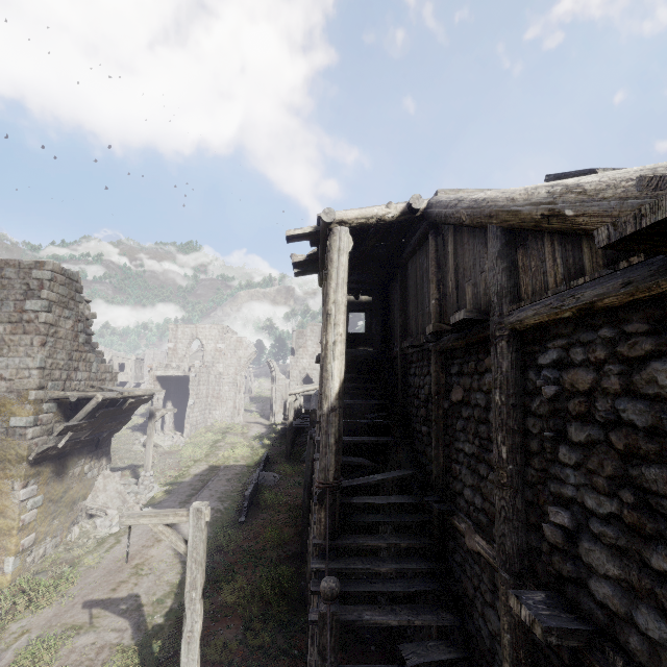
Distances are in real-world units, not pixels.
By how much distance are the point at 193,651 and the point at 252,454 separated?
794 inches

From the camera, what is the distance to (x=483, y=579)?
14.6 ft

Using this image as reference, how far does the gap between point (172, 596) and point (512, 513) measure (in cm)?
1182

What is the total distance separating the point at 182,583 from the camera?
11.3 meters

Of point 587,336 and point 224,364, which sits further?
point 224,364

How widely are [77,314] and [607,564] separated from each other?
17817mm

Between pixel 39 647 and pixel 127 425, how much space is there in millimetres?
33274

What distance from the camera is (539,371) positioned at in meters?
3.59

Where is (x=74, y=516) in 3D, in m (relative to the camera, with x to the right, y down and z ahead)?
(-11.22, 7.93, 14.45)

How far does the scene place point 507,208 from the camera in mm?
4090

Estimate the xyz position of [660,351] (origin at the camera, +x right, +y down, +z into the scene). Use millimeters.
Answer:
(2292, 128, 2340)

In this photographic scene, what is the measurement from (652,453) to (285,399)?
3067 centimetres

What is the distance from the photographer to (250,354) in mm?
36719

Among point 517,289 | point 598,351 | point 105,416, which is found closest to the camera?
point 598,351

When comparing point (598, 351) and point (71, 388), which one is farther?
point (71, 388)

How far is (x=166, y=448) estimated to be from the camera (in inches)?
1043

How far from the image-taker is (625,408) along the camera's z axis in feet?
8.38

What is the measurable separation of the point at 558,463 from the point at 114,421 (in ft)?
59.2

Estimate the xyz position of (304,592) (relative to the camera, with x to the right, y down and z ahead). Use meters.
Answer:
(-0.89, 8.04, 10.35)

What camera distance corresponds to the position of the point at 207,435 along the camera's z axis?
29.8 meters

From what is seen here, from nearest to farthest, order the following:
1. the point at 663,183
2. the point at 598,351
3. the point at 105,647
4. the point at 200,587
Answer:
the point at 663,183 → the point at 598,351 → the point at 200,587 → the point at 105,647

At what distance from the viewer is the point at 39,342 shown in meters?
12.2
